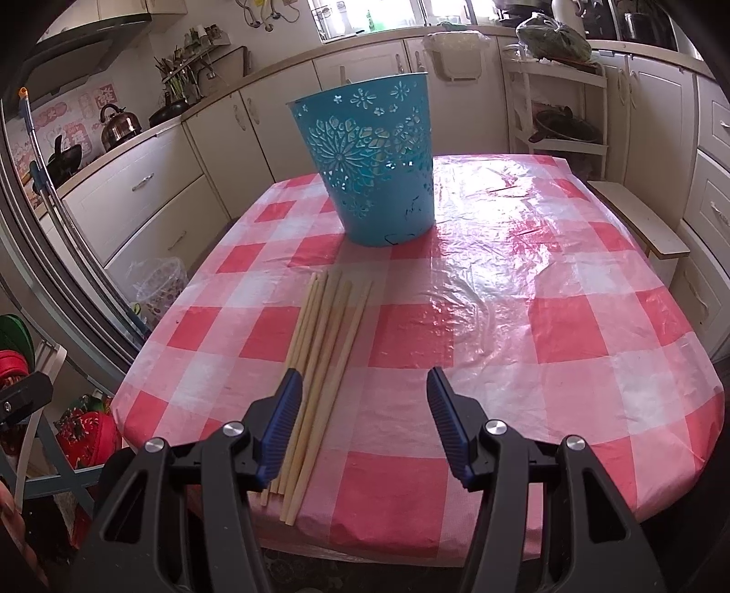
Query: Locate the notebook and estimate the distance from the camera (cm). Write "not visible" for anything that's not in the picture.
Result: not visible
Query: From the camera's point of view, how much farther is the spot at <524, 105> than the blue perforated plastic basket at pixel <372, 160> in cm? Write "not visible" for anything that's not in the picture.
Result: Approx. 48.7 cm
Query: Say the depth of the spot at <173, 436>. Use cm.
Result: Approx. 16.2 cm
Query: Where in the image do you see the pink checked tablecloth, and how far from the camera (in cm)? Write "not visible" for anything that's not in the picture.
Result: <525, 329>, 16.7 cm
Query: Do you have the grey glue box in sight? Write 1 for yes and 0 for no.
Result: 0
